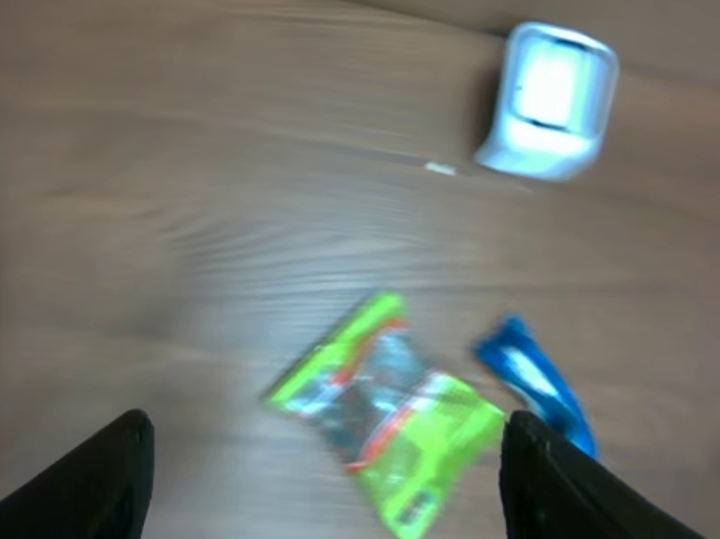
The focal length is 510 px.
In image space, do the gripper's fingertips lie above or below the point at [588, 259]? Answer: below
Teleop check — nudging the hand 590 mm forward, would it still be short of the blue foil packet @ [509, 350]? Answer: no
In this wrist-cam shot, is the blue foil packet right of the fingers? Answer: yes
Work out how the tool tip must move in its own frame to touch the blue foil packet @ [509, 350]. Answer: right by 176 mm, down by 214 mm, forward by 319 mm
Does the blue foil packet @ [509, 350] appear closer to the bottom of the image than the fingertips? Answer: no
